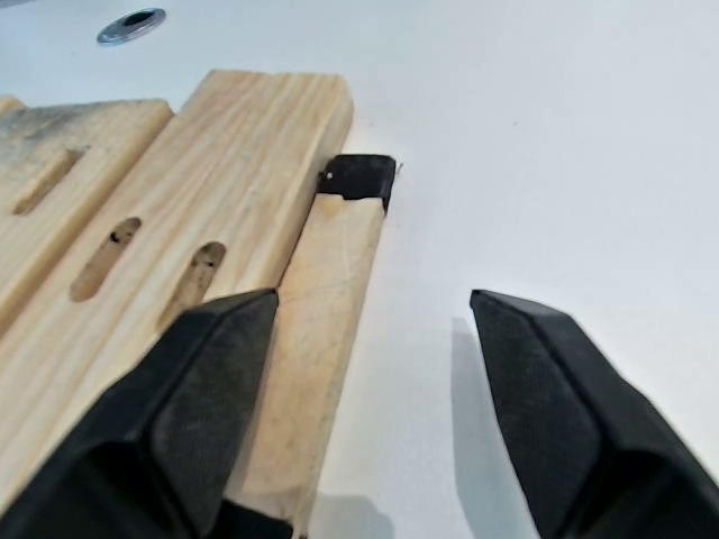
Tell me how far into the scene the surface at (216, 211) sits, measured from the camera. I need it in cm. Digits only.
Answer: 12
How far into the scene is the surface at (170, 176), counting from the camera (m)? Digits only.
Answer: 0.13
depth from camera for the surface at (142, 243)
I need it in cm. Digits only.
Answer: 12
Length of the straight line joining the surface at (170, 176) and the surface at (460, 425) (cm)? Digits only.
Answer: 13
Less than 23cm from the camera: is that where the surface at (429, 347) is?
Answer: yep
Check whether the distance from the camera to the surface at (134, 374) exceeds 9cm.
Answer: nope
